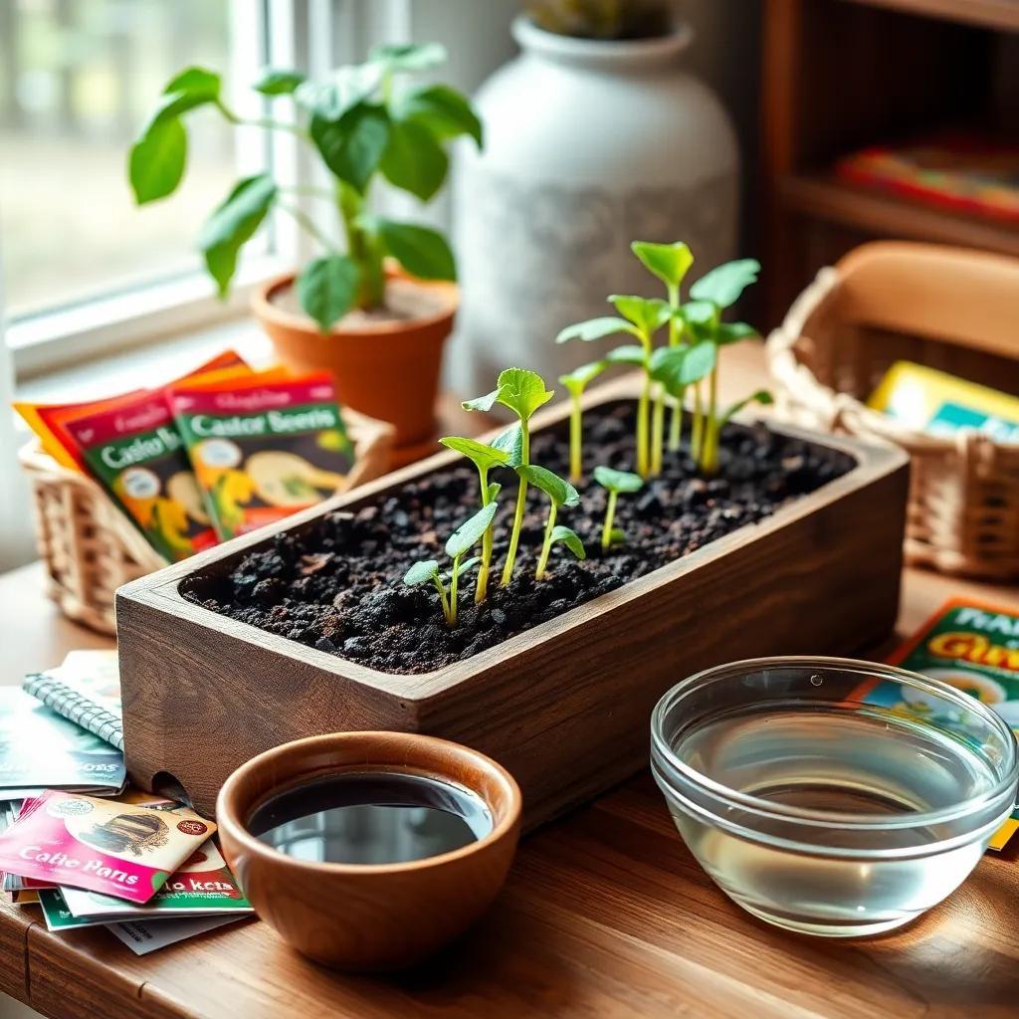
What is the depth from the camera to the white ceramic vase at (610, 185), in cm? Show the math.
Edge pixels: (553, 33), (553, 383)
Physical size across the view: about 23.7 cm
Size in the image = 383 - 33 = 350 px
Focal length: about 2610 px
Depth = focal length * physical size / size in the image = 2610 * 23.7 / 350 = 176.7 cm
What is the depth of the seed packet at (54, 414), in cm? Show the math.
Edge pixels: (23, 420), (248, 366)
Physical size across the view: about 12.8 cm
Size in the image = sqrt((248 - 23)^2 + (420 - 366)^2) = 231 px
Depth = focal length * physical size / size in the image = 2610 * 12.8 / 231 = 144.6 cm
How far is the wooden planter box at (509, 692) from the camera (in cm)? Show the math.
Edge pixels: (121, 683), (901, 593)
Physical size across the view: about 37.1 cm
Size in the image = sqrt((901 - 121)^2 + (683 - 593)^2) = 785 px
Depth = focal length * physical size / size in the image = 2610 * 37.1 / 785 = 123.4 cm
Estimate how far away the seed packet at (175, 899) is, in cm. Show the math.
Edge pixels: (55, 889), (232, 877)
Physical size across the view: about 7.9 cm
Size in the image = sqrt((232 - 55)^2 + (889 - 877)^2) = 177 px
Depth = focal length * physical size / size in the image = 2610 * 7.9 / 177 = 116.5 cm
